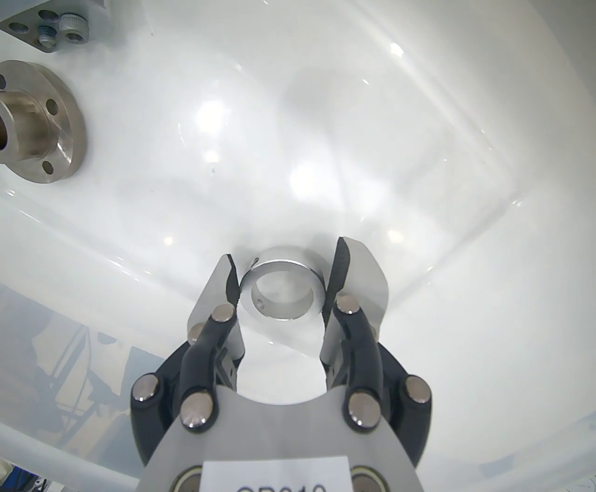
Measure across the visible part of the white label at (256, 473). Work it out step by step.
Real size ≈ 3.3 cm
Edge pixels: (201, 473), (350, 473)
Size in the image = 350 - 201 = 149 px
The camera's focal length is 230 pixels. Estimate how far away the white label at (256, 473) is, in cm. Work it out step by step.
Distance = focal length * real size / size in the image = 230 * 3.3 / 149 = 5.1 cm
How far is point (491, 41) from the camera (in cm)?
7.8
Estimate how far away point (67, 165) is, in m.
0.10
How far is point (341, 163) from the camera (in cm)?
10.8
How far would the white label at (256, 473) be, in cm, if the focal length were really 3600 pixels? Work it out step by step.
Distance = focal length * real size / size in the image = 3600 * 3.3 / 149 = 79.7 cm
